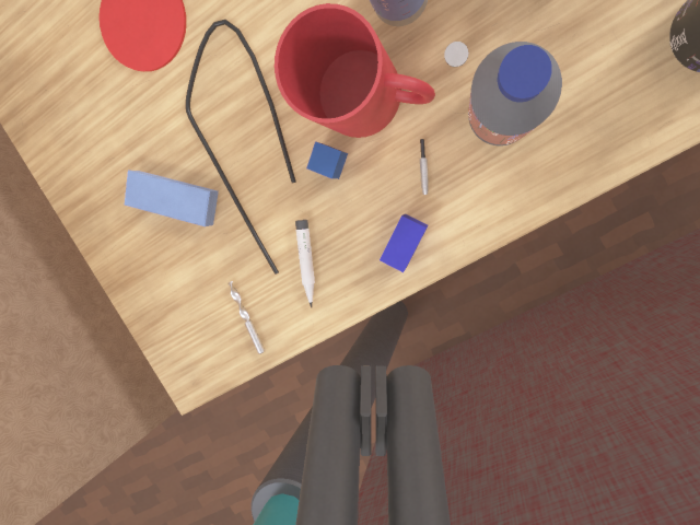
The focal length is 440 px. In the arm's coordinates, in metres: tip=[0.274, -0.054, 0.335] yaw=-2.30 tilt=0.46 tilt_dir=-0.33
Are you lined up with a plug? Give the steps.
Plug: pixel (423, 170)
Going straight down, the gripper lands at: (438, 235)
Offset right in the picture ≈ -0.016 m
Offset up in the picture ≈ 0.064 m
Picture right, in the arm's axes = (cos(yaw), sin(yaw)) = (cos(-2.30), sin(-2.30)) = (-0.666, -0.746)
Picture up, in the arm's axes = (-sin(yaw), cos(yaw)) = (0.746, -0.666)
Move = offset right × picture right + offset up × picture up = -0.016 × (-0.666, -0.746) + 0.064 × (0.746, -0.666) = (0.058, -0.031) m
Goal = tip + move = (0.274, -0.054) + (0.058, -0.031) = (0.332, -0.085) m
Length of the move = √(0.058² + (-0.031)²) = 0.066 m
Lined up (within 0.02 m)? 0.066 ≥ 0.02, so no
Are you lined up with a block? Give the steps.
Block: pixel (404, 242)
Going straight down, the gripper lands at: (438, 235)
Offset right in the picture ≈ -0.031 m
Offset up in the picture ≈ -0.003 m
Picture right, in the arm's axes = (cos(yaw), sin(yaw)) = (cos(-2.30), sin(-2.30)) = (-0.666, -0.746)
Picture up, in the arm's axes = (-sin(yaw), cos(yaw)) = (0.746, -0.666)
Move = offset right × picture right + offset up × picture up = -0.031 × (-0.666, -0.746) + (-0.003) × (0.746, -0.666) = (0.018, 0.025) m
Goal = tip + move = (0.274, -0.054) + (0.018, 0.025) = (0.292, -0.029) m
Length of the move = √(0.018² + 0.025²) = 0.031 m
Lined up (within 0.02 m)? 0.031 ≥ 0.02, so no
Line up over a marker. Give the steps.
Marker: pixel (305, 257)
Going straight down, the gripper lands at: (438, 235)
Offset right in the picture ≈ -0.134 m
Offset up in the picture ≈ -0.024 m
Picture right, in the arm's axes = (cos(yaw), sin(yaw)) = (cos(-2.30), sin(-2.30)) = (-0.666, -0.746)
Picture up, in the arm's axes = (-sin(yaw), cos(yaw)) = (0.746, -0.666)
Move = offset right × picture right + offset up × picture up = -0.134 × (-0.666, -0.746) + (-0.024) × (0.746, -0.666) = (0.071, 0.116) m
Goal = tip + move = (0.274, -0.054) + (0.071, 0.116) = (0.345, 0.062) m
Length of the move = √(0.071² + 0.116²) = 0.136 m
Lined up to begin with (within 0.02 m)? 0.136 ≥ 0.02, so no
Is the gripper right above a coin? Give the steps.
Coin: pixel (456, 54)
Going straight down, the gripper lands at: (438, 235)
Offset right in the picture ≈ 0.012 m
Offset up in the picture ≈ 0.167 m
Picture right, in the arm's axes = (cos(yaw), sin(yaw)) = (cos(-2.30), sin(-2.30)) = (-0.666, -0.746)
Picture up, in the arm's axes = (-sin(yaw), cos(yaw)) = (0.746, -0.666)
Move = offset right × picture right + offset up × picture up = 0.012 × (-0.666, -0.746) + 0.167 × (0.746, -0.666) = (0.117, -0.120) m
Goal = tip + move = (0.274, -0.054) + (0.117, -0.120) = (0.391, -0.174) m
Length of the move = √(0.117² + (-0.120)²) = 0.168 m
Lined up (within 0.02 m)? 0.168 ≥ 0.02, so no
